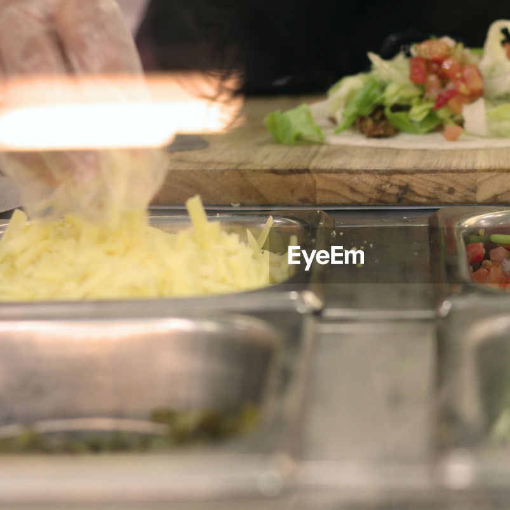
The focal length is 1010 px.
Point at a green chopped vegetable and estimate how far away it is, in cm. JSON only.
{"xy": [294, 126], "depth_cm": 59.8}
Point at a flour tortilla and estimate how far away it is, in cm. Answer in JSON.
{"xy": [438, 140], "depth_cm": 60.7}
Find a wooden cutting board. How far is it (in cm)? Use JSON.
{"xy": [455, 174], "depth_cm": 53.7}
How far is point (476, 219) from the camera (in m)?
0.497
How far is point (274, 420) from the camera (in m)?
0.369
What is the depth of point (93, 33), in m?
0.444
